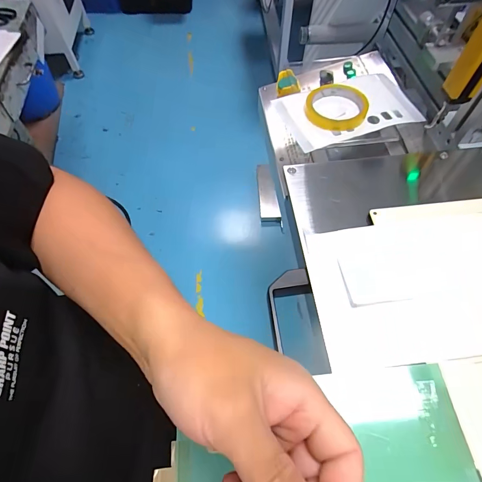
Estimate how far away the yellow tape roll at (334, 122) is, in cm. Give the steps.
Endpoints: (303, 107), (369, 107)
Physical size ≈ 10.3 cm
Size in the image = 369 - 303 = 66 px
Focal length ≈ 320 px
Distance from the camera = focal length · physical size / size in the image = 320 · 10.3 / 66 = 49.9 cm
